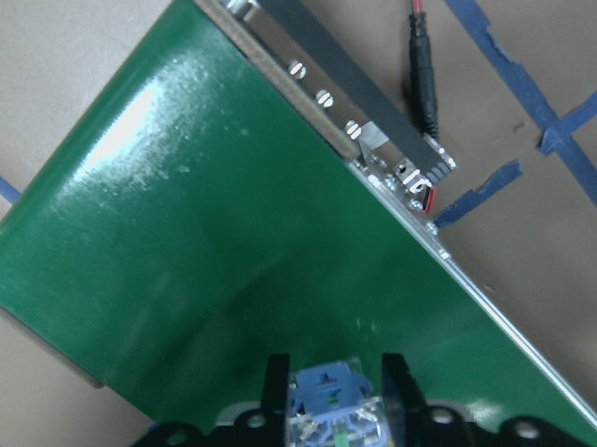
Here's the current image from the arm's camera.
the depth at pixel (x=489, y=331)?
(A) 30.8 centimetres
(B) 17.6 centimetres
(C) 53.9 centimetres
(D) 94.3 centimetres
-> B
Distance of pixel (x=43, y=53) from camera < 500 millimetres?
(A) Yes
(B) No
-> A
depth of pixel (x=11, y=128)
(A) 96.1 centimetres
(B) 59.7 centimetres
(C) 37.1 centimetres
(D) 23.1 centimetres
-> D
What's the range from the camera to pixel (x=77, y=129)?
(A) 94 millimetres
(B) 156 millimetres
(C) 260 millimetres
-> B
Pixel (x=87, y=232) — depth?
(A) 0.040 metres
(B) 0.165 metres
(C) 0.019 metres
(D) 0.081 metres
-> B
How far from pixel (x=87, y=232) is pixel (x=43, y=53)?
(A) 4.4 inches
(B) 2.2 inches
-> A
